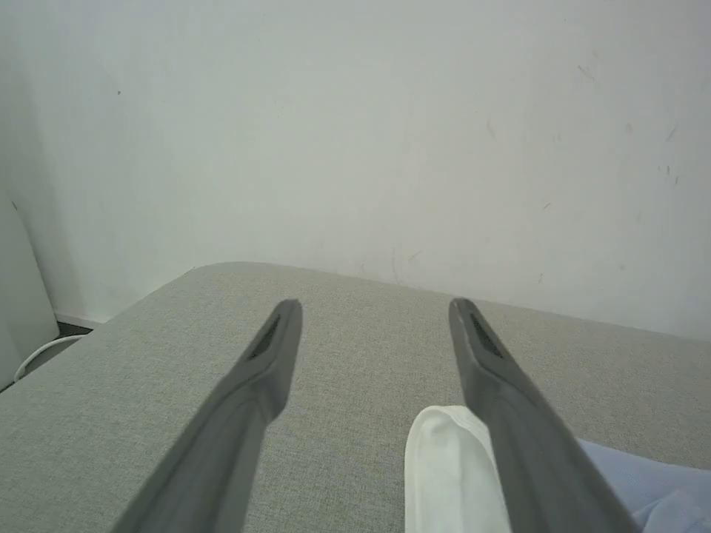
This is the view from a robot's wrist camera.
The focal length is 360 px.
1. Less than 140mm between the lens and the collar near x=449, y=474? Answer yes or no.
No.
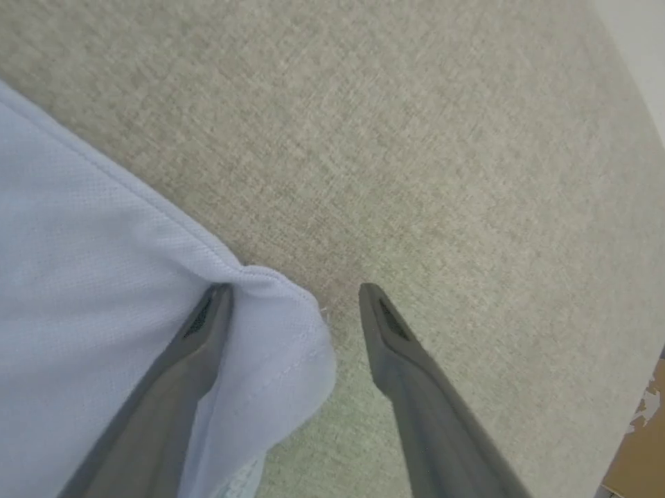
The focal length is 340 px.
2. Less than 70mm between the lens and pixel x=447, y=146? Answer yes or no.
No.
